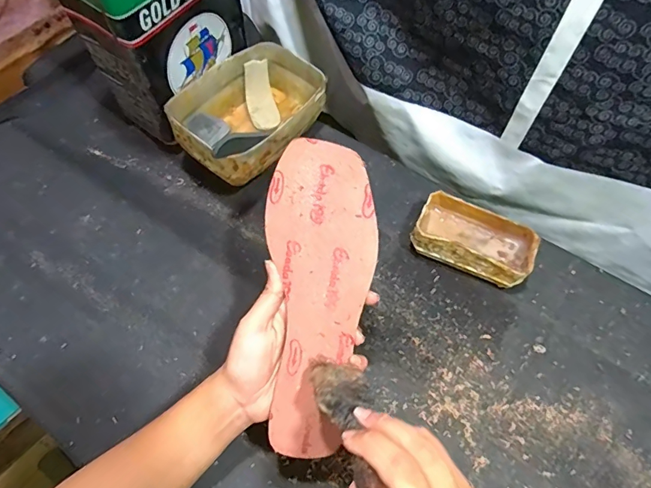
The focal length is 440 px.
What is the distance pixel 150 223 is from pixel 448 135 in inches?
17.53

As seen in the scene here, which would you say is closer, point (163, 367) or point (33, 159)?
point (163, 367)

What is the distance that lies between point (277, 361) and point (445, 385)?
0.675 ft

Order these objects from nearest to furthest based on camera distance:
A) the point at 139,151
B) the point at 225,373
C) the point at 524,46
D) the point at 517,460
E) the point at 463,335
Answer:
the point at 225,373
the point at 517,460
the point at 463,335
the point at 524,46
the point at 139,151

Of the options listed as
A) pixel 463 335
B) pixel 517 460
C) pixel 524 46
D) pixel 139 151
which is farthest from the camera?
pixel 139 151

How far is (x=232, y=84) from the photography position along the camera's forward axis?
0.570 meters

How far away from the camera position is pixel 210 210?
22.18 inches

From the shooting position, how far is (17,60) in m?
0.619

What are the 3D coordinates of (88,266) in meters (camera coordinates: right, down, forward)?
(-0.261, 0.025, 0.484)

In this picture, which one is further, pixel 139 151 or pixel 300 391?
pixel 139 151

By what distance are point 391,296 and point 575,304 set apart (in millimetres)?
198

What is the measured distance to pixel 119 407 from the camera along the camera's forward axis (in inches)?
16.35

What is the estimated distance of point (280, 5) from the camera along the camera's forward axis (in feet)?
2.394

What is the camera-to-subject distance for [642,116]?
52.7 centimetres

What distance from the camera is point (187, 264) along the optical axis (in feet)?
1.599

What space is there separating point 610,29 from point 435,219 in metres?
0.271

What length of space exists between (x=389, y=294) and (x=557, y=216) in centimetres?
39.4

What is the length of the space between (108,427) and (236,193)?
0.298 meters

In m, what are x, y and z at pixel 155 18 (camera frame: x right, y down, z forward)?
(-0.166, -0.220, 0.431)

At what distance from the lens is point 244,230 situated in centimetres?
55.2

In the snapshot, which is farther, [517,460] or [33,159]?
[33,159]

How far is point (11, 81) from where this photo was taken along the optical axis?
0.615m

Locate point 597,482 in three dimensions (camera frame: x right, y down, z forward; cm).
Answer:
(25.3, 22.2, 41.0)
